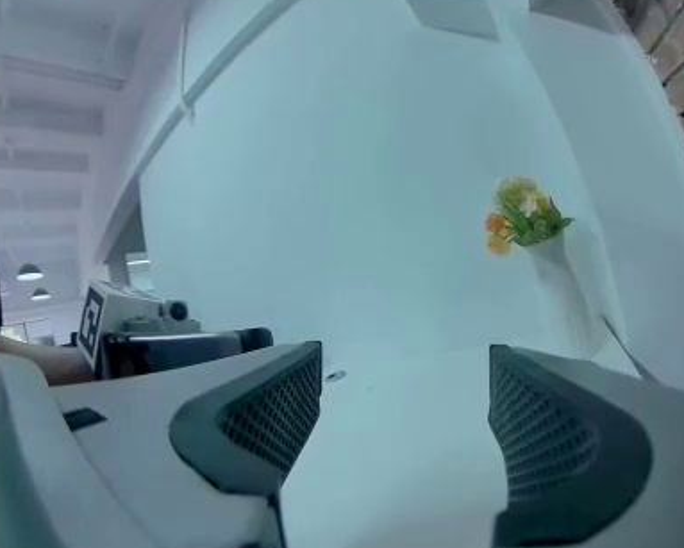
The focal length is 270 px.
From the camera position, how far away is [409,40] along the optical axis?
0.538 m

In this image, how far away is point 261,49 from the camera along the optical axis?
881 millimetres

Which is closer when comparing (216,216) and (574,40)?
(574,40)

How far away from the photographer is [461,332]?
656 mm

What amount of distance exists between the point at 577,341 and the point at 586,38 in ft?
1.789

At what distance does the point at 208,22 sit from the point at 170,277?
1504mm

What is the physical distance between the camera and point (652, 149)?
0.212 meters

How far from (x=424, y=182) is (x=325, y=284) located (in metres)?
0.448

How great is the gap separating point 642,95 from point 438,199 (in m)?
0.483

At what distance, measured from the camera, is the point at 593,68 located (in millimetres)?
229

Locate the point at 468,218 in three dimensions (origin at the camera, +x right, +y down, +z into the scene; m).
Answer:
(0.296, -0.123, 0.576)

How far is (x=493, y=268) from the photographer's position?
570mm

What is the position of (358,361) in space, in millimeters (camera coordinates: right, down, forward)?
(45, 279, 878)

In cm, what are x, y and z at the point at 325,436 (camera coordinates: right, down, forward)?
(-4.2, 32.8, 54.0)

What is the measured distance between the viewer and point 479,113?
0.493 metres

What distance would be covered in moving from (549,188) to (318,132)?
2.233ft

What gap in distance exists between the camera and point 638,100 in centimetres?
20.0

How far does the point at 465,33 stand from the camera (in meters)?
0.443

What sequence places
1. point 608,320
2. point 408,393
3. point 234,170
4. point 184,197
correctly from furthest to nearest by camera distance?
point 184,197 → point 234,170 → point 408,393 → point 608,320

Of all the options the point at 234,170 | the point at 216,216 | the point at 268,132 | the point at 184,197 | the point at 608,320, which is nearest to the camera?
the point at 608,320

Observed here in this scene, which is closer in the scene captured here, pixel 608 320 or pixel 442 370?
pixel 608 320

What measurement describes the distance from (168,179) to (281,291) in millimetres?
1154

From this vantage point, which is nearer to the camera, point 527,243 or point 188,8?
point 527,243
